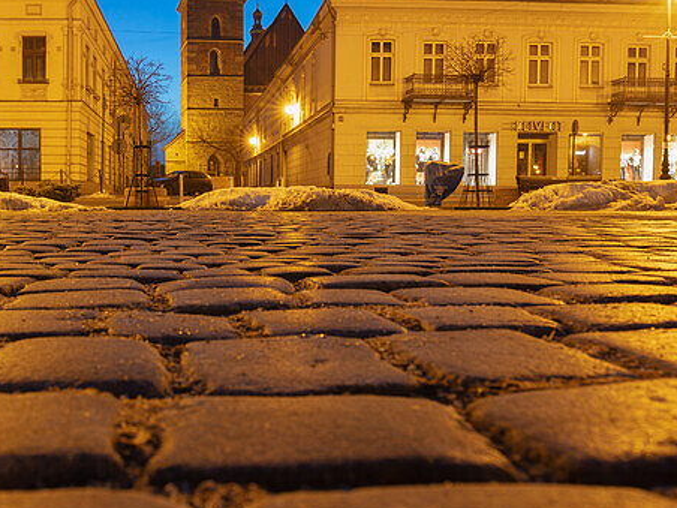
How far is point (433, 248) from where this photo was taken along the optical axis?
5796mm

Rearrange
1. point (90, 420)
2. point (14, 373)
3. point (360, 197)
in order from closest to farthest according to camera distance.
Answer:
point (90, 420)
point (14, 373)
point (360, 197)

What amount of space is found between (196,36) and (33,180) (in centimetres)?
3414

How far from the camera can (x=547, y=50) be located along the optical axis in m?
32.6

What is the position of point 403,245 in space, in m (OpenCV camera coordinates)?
(0.45, -0.07, 6.08)

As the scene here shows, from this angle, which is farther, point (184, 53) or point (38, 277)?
point (184, 53)

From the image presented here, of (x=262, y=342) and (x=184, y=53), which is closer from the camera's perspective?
(x=262, y=342)

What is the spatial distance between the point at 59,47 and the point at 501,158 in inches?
684

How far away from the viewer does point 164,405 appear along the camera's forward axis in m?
1.39

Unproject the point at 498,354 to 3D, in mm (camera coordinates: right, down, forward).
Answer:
(356, 233, 1958)

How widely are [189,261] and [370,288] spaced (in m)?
1.44

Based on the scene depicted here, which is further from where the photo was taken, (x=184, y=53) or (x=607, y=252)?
(x=184, y=53)

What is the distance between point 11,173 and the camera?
28096 millimetres

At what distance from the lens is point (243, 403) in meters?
1.40

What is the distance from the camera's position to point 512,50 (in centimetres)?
3233

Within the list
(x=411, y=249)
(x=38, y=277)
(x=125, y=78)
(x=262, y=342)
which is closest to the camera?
(x=262, y=342)

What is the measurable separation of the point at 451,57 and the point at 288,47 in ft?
135

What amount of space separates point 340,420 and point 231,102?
202 ft

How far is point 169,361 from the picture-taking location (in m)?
1.79

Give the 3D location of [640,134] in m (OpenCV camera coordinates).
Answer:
(11.31, -4.65, 33.58)

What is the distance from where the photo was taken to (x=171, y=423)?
1.27 meters

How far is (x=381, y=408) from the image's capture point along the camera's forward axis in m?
1.38

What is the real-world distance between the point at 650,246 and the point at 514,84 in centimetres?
2734
